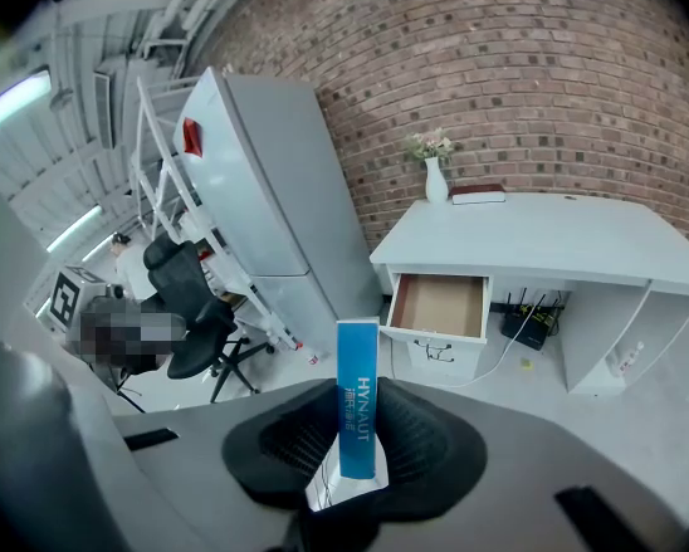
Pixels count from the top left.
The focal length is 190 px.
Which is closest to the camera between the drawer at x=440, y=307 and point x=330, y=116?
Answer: drawer at x=440, y=307
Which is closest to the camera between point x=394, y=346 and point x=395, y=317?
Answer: point x=395, y=317
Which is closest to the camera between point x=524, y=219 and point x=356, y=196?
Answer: point x=524, y=219
